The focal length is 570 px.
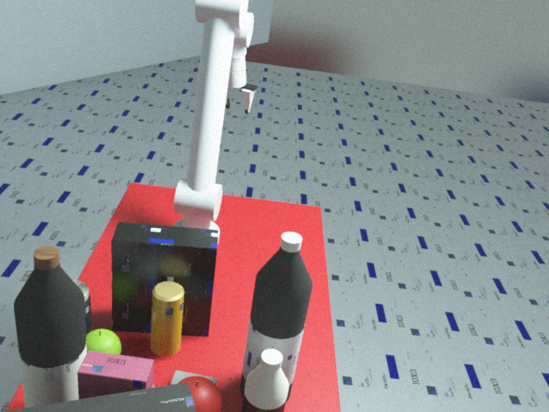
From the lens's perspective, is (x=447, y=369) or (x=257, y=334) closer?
(x=257, y=334)

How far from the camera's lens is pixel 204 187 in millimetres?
1248

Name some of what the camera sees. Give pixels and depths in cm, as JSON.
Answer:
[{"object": "box", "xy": [158, 264], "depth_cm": 97.8}, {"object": "bottle", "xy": [266, 385], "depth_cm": 79.6}, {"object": "can", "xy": [167, 318], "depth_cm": 96.0}]

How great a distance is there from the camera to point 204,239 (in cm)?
98.7

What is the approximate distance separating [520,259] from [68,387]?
2421mm

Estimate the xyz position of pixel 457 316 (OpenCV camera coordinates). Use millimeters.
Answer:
(731, 443, 2263)

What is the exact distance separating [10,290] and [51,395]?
1424 mm

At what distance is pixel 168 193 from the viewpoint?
1.52 meters

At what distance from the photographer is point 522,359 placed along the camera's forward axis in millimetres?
2093

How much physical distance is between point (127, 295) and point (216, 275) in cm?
26.6

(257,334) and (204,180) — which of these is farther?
(204,180)

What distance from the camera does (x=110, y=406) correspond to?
0.69 metres

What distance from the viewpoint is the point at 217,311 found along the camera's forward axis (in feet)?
3.72

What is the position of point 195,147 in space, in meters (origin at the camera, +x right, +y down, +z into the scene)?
(-0.171, -0.125, 1.223)

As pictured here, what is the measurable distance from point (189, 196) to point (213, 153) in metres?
0.11

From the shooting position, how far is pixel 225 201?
152.5 centimetres

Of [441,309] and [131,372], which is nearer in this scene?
[131,372]

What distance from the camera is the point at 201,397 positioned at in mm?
849
